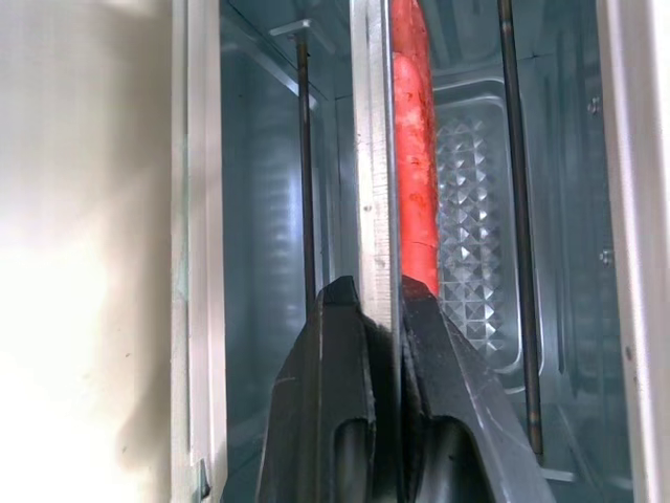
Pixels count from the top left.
1. What's the depth of point [455, 349] in this frame?
(A) 0.064 metres
(B) 0.137 metres
(C) 0.014 metres
(D) 0.030 metres
A
2. How far would I have to move to get from point [91, 201] to point [629, 132] in a straight line?
(A) 0.397 metres
(B) 1.676 metres
(C) 0.816 metres
(D) 0.193 metres
D
3. I'd like to know which is nearer the camera: point [93, 433] or point [423, 222].
(A) point [93, 433]
(B) point [423, 222]
B
4. Which object lies further away from the lens, point [91, 201] or point [648, 412]?
(A) point [648, 412]
(B) point [91, 201]
B
5. Can you tell me whether point [629, 132] or point [114, 41] is closer to the camera?
(A) point [629, 132]
(B) point [114, 41]
A
